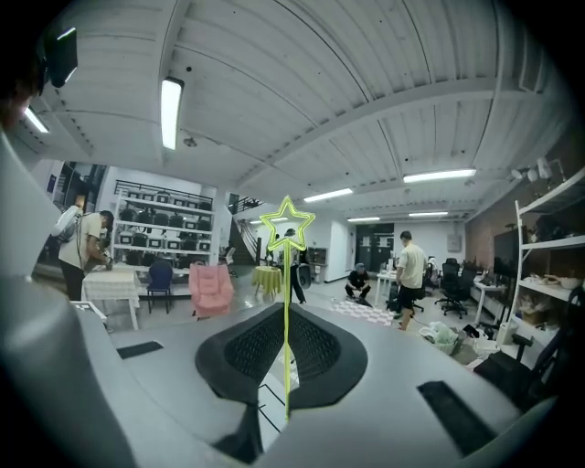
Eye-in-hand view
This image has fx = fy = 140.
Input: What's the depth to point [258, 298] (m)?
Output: 3.05 metres.
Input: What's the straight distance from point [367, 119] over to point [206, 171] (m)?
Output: 3.37 metres.
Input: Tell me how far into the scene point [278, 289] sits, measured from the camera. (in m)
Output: 3.31 metres.
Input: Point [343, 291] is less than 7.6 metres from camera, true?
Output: Yep.
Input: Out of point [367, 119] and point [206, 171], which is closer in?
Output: Point [367, 119].
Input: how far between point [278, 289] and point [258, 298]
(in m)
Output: 0.54 metres.
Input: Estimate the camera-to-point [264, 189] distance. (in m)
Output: 3.95 metres.
